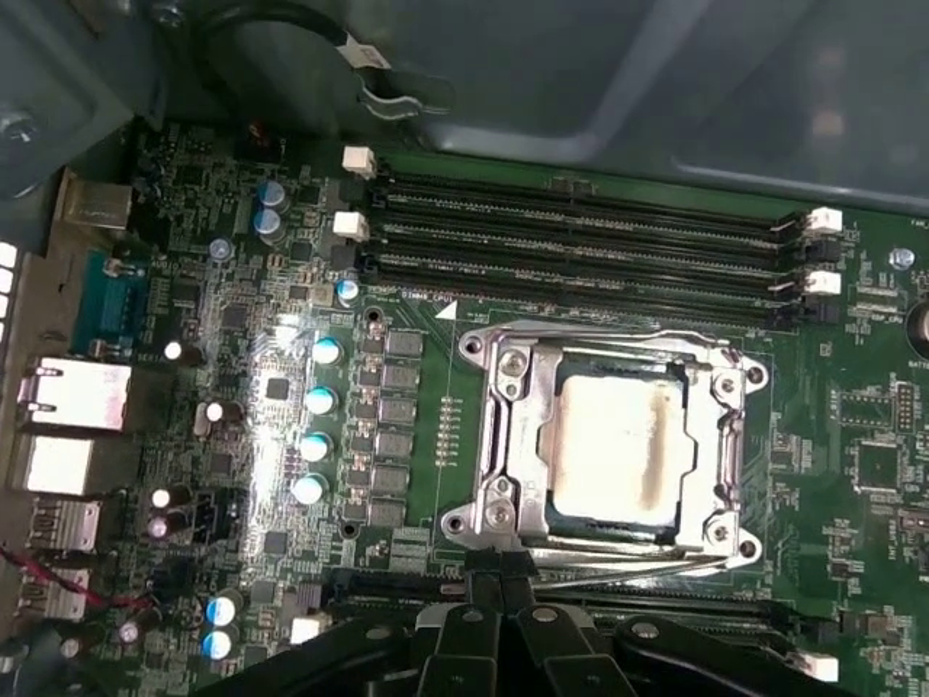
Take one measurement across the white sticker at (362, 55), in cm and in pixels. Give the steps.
Actual span ≈ 1.3 cm
Opposite edges: (340, 46), (389, 68)
Span in the image = √((389 − 340)² + (68 − 46)²) = 54 px
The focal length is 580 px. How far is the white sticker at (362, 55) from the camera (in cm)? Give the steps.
Depth = focal length × actual span ÷ span in the image = 580 × 1.3 ÷ 54 = 14.0 cm
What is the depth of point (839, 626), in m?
0.186
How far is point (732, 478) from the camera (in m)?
0.183
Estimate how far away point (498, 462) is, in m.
0.178
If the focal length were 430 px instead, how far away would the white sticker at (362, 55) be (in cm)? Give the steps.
Depth = focal length × actual span ÷ span in the image = 430 × 1.3 ÷ 54 = 10.4 cm
